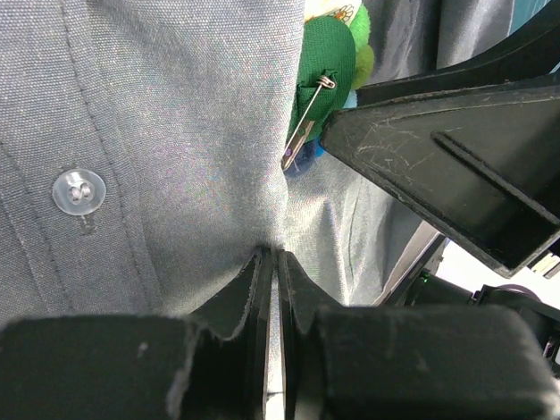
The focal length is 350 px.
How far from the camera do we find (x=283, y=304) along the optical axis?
0.288ft

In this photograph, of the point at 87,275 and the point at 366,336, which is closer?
the point at 366,336

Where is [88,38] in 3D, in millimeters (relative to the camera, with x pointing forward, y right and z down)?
(73, -40, -36)

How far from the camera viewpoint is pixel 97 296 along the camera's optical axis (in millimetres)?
94

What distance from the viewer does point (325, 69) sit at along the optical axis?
11.9cm

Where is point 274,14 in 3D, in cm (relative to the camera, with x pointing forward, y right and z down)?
(9.1, -0.1, -5.1)

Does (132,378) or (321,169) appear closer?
(132,378)

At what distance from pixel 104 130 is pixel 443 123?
0.308ft

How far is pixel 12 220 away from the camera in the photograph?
0.074m

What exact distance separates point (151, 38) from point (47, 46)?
0.073 feet

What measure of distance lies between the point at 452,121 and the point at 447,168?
0.049ft

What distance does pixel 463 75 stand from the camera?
0.137 metres

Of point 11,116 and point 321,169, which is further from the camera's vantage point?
point 321,169

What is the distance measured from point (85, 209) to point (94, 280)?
0.068 ft

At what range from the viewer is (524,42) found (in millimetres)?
135

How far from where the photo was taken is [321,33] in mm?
112

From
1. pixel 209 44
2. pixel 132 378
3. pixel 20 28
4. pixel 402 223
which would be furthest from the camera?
pixel 402 223

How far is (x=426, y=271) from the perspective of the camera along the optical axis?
1.347ft

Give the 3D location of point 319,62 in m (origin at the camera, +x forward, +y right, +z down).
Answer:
(0.117, 0.013, -0.049)

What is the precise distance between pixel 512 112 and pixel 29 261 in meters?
0.136

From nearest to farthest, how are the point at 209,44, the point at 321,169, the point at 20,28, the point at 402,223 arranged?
1. the point at 20,28
2. the point at 209,44
3. the point at 321,169
4. the point at 402,223

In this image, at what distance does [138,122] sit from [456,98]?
0.294 feet

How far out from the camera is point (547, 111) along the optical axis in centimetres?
10.4
